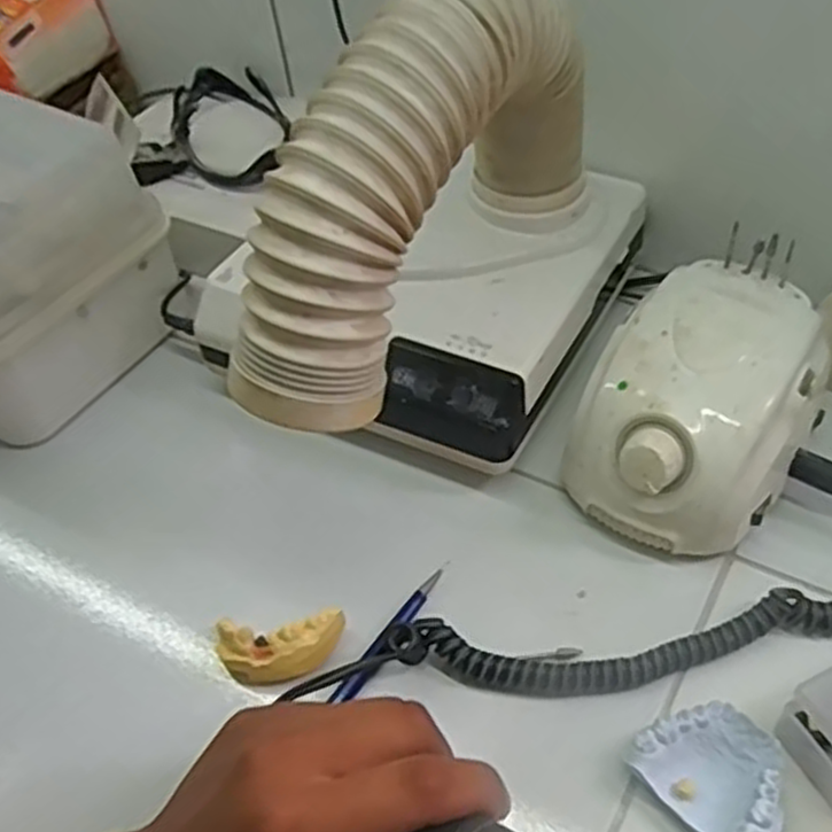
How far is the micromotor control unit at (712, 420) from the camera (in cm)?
43.3
